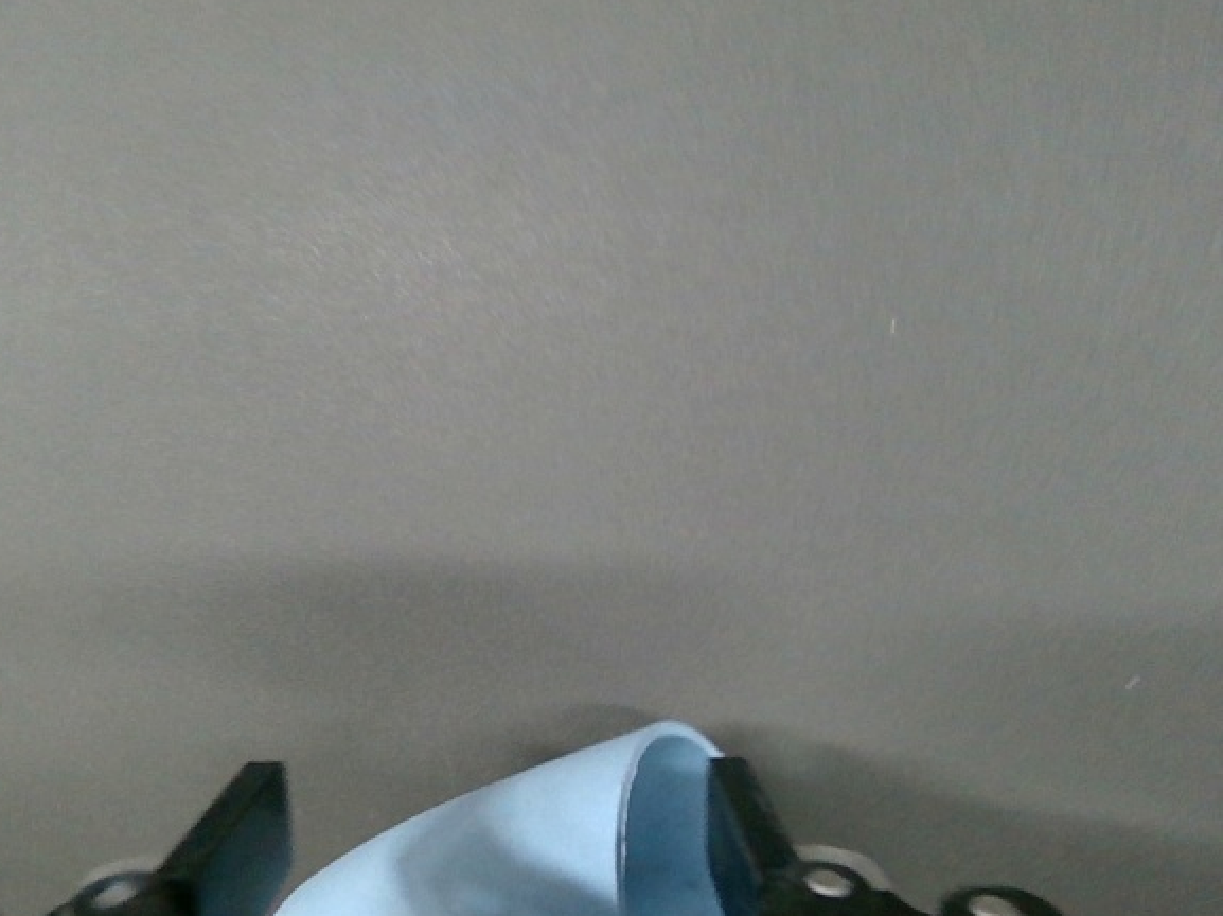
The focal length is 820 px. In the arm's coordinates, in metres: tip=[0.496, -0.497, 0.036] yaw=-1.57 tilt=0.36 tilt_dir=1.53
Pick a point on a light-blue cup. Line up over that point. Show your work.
Light-blue cup: at (482, 908)
Going straight down, the gripper lands at: (499, 822)
Gap right in the picture ≈ 0.006 m (as if seen from straight overhead; perspective puts the point's pixel left of the landing spot)
Gap up in the picture ≈ -0.007 m
Picture right, in the arm's axes = (cos(yaw), sin(yaw)) = (cos(-1.57), sin(-1.57)) = (0.001, -1.000)
Picture up, in the arm's axes = (-sin(yaw), cos(yaw)) = (1.000, 0.001)
Move = gap right × picture right + gap up × picture up = 0.006 × (0.001, -1.000) + (-0.007) × (1.000, 0.001) = (-0.007, -0.006) m
Goal = tip + move = (0.496, -0.497) + (-0.007, -0.006) = (0.489, -0.503) m
Distance to move = √((-0.007)² + (-0.006)²) = 0.009 m
Lined up before moving (within 0.02 m)? 0.009 < 0.02, so yes
